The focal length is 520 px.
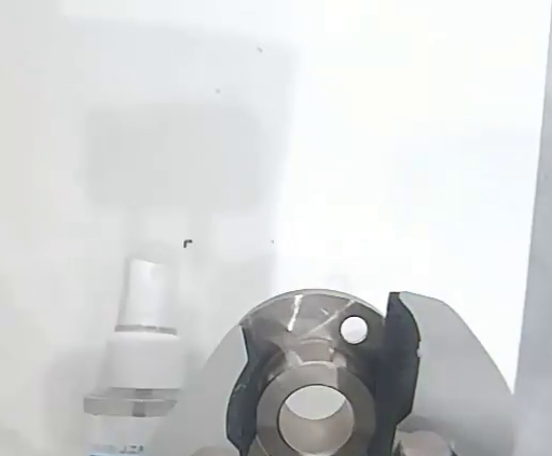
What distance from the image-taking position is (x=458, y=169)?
0.648 feet

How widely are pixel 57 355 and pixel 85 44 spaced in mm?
129

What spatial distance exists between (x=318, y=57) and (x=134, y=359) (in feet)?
0.449

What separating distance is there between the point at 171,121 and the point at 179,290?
2.70 inches

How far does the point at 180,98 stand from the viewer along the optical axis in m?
0.226

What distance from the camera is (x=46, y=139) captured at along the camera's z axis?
9.18 inches

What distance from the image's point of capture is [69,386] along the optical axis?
0.204m

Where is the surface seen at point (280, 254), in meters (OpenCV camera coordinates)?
(0.000, 0.011, 0.201)

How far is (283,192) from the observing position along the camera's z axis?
0.682 ft

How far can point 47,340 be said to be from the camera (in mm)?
211

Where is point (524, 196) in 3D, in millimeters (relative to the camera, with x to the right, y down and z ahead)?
(90, -12, 190)

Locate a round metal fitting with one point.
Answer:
[272,440]

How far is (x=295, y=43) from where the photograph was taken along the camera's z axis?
0.732ft

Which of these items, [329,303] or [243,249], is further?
[243,249]

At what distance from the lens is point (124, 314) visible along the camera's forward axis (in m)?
0.204

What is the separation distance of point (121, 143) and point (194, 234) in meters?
0.049

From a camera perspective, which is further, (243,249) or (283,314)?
(243,249)

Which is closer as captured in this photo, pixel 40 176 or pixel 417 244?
pixel 417 244

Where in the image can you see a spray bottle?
[127,404]
